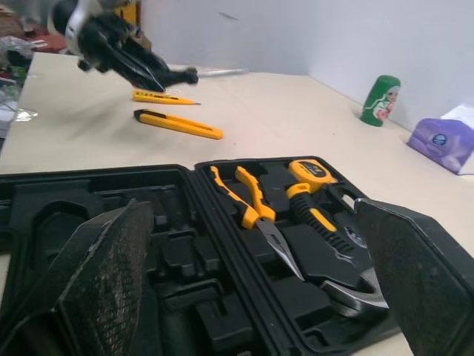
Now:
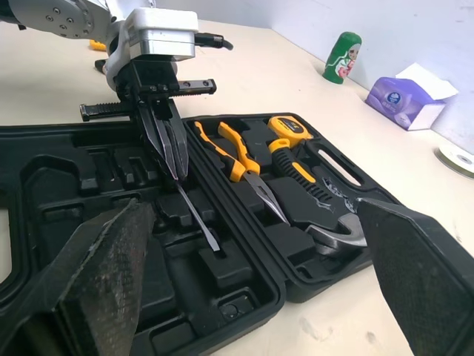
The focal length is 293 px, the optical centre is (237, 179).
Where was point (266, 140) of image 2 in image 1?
[285, 185]
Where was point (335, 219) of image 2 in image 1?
[357, 274]
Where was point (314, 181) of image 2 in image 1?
[334, 229]
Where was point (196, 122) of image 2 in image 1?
[212, 167]
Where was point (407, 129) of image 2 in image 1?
[458, 173]
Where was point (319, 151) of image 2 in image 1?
[343, 196]
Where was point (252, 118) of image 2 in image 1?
[271, 162]
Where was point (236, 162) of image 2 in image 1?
[249, 207]
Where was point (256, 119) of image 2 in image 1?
[276, 162]
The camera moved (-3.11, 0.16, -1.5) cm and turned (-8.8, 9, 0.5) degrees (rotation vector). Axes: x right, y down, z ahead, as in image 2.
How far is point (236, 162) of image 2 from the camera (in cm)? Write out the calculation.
Same point in image 1: (249, 207)
Lens distortion: small
Without the rotation = (249, 207) rotated by (8.8, -9, -0.5) degrees = (203, 162)
Parallax in x = 203 − 236 = -33 px
Pixels from centre = 203 − 237 = -34 px
Depth = (focal length × move right − pixels from centre × move ahead) ÷ parallax = (293 × (-3.11) − (-34) × (-1.5)) ÷ (-33) = (-911.23 − 51) ÷ (-33) = -962.23 ÷ (-33) = 29.2 cm
